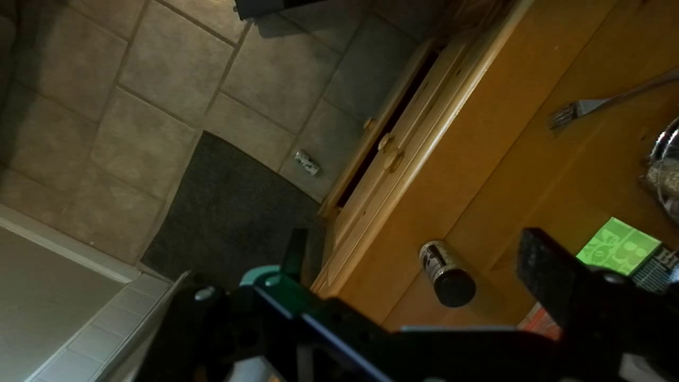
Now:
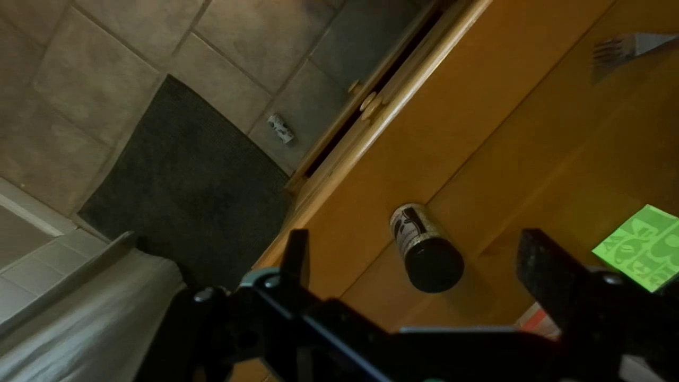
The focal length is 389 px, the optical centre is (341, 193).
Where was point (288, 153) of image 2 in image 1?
[316, 183]
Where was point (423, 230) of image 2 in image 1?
[444, 263]
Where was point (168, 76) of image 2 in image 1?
[204, 132]
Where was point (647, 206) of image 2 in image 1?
[612, 218]
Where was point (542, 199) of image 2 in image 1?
[531, 223]
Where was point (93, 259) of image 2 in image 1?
[164, 300]
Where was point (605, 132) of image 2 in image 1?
[569, 170]
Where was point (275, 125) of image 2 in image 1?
[302, 161]
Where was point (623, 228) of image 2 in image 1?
[596, 237]
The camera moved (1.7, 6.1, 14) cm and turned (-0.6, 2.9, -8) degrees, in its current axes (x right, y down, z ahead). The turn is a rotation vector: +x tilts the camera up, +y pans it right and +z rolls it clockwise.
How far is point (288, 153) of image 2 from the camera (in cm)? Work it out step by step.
Match in image 1: (316, 183)
Lens distortion: small
Corrected for the turn = (316, 183) rotated by (0.6, -2.9, 8) degrees = (298, 174)
Parallax in y = 174 − 153 = 21 px
Pixels from centre = 174 − 193 = -19 px
Depth = (focal length × move down − pixels from centre × move ahead) ÷ parallax = (389 × 6.1 − (-19) × 14) ÷ 21 = (2372.9 − (-266)) ÷ 21 = 2638.9 ÷ 21 = 125.7 cm
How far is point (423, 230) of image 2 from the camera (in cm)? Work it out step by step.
Match in image 1: (444, 263)
Lens distortion: small
Corrected for the turn = (444, 263) rotated by (0.6, -2.9, 8) degrees = (413, 270)
Parallax in y = 270 − 230 = 40 px
Pixels from centre = 270 − 193 = 77 px
Depth = (focal length × move down − pixels from centre × move ahead) ÷ parallax = (389 × 6.1 − 77 × 14) ÷ 40 = (2372.9 − 1078) ÷ 40 = 1294.9 ÷ 40 = 32.4 cm
